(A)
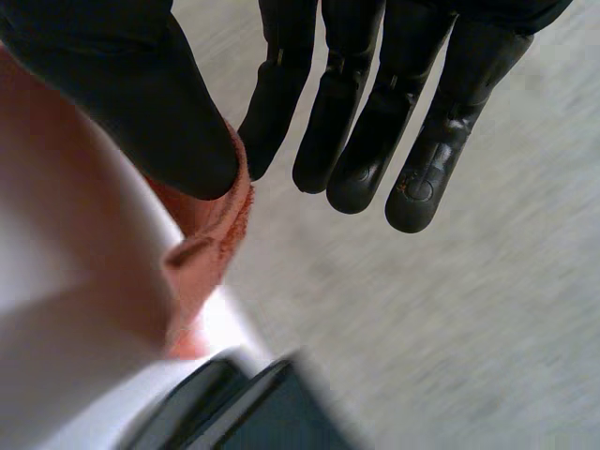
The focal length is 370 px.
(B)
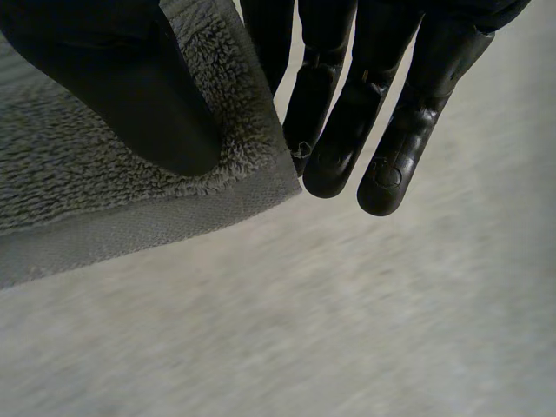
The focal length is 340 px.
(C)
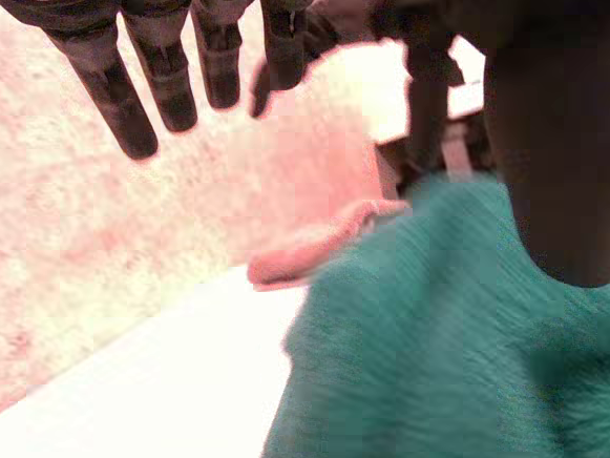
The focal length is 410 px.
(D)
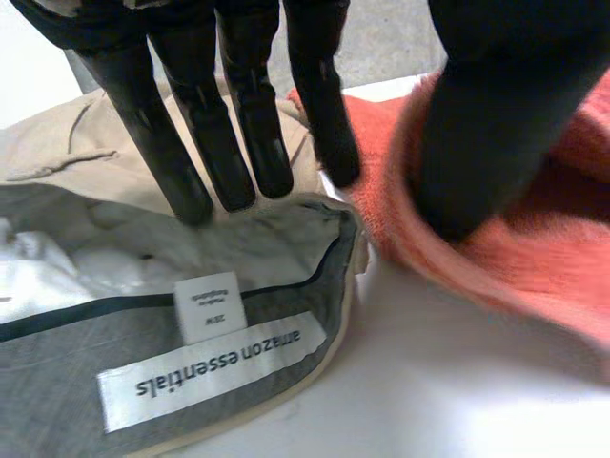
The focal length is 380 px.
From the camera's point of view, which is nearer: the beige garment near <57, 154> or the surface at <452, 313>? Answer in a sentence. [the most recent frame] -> The nearer to the camera, of the beige garment near <57, 154> and the surface at <452, 313>, is the surface at <452, 313>.
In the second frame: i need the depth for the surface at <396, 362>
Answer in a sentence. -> From the look of it, the surface at <396, 362> is 718mm from the camera.
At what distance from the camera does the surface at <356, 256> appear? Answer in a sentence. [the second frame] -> The surface at <356, 256> has a depth from the camera of 661mm.
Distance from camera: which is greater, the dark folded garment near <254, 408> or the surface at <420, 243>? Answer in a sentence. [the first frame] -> Between the dark folded garment near <254, 408> and the surface at <420, 243>, the object deeper in the scene is the surface at <420, 243>.
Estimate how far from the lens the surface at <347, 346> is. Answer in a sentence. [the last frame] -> The estimated depth of the surface at <347, 346> from the camera is 130mm.
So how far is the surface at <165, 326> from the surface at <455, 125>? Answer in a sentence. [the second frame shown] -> The estimated distance from the surface at <455, 125> to the surface at <165, 326> is 686mm.
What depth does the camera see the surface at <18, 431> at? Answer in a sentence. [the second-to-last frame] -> From where the picture was taken, the surface at <18, 431> is about 443mm away.
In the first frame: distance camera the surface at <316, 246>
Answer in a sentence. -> The z-distance from the camera to the surface at <316, 246> is 591mm.
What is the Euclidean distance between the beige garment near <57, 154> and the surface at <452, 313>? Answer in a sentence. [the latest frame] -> Measured in 3D, the distance from the beige garment near <57, 154> to the surface at <452, 313> is 275mm.
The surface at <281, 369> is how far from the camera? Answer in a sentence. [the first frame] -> Measured from the camera, the surface at <281, 369> is 228mm away.
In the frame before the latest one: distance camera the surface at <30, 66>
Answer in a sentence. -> The z-distance from the camera to the surface at <30, 66> is 651mm.
